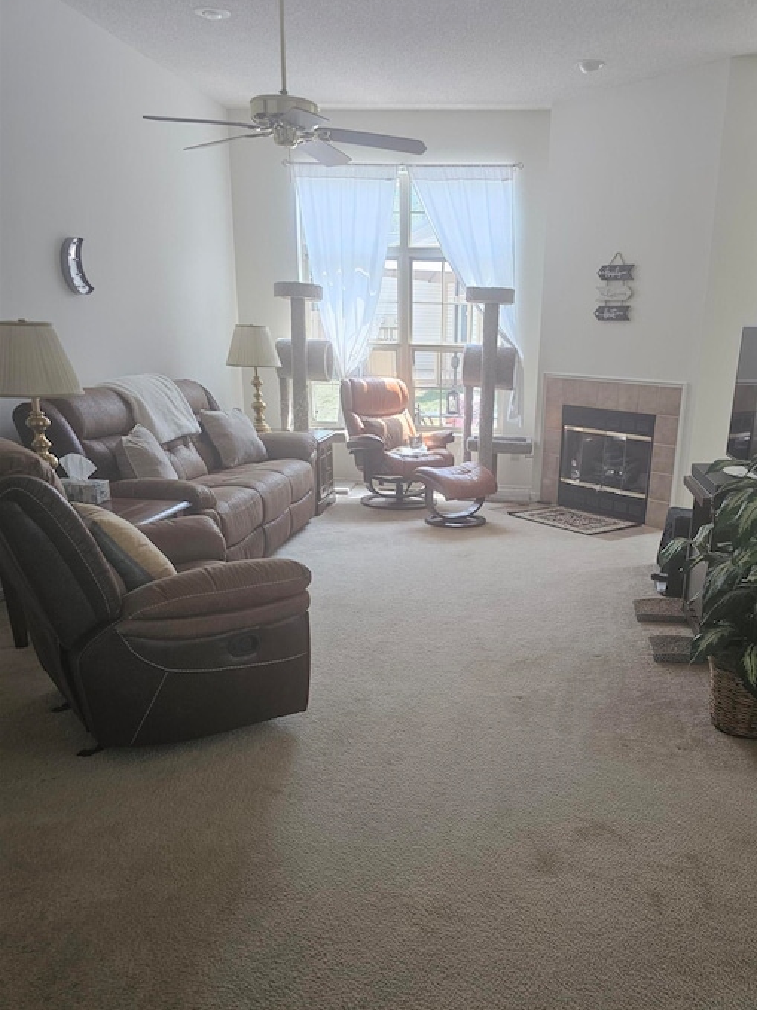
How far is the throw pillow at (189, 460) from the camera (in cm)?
517.2
